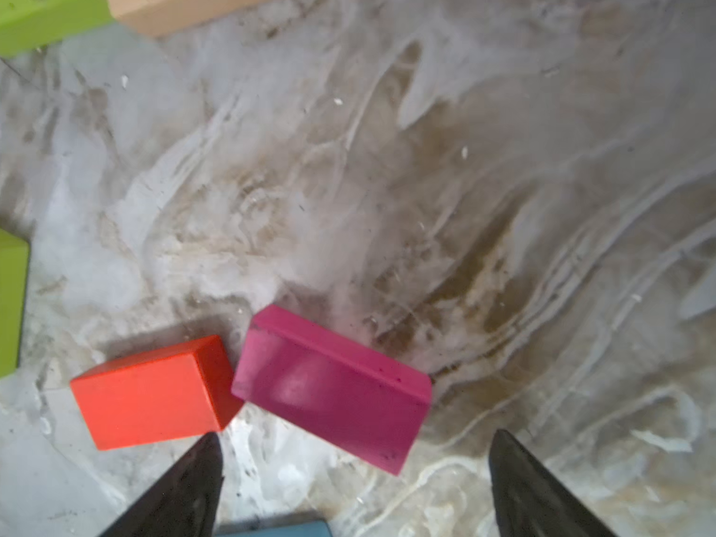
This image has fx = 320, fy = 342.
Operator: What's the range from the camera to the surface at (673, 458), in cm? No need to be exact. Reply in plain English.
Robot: The camera depth at the surface at (673, 458) is 10cm.
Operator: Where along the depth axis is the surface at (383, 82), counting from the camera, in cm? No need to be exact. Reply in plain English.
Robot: The z-distance from the camera to the surface at (383, 82) is 9cm.
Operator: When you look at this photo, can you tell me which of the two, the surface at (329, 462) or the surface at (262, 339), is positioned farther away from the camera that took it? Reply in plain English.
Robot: Of the surface at (329, 462) and the surface at (262, 339), the one farther from the camera is the surface at (329, 462).
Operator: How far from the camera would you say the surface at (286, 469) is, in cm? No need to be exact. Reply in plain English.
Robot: The range from the camera to the surface at (286, 469) is 13cm.
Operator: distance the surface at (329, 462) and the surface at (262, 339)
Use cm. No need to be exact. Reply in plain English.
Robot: The distance of the surface at (329, 462) from the surface at (262, 339) is about 6cm.
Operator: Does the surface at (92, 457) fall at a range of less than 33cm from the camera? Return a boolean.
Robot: True
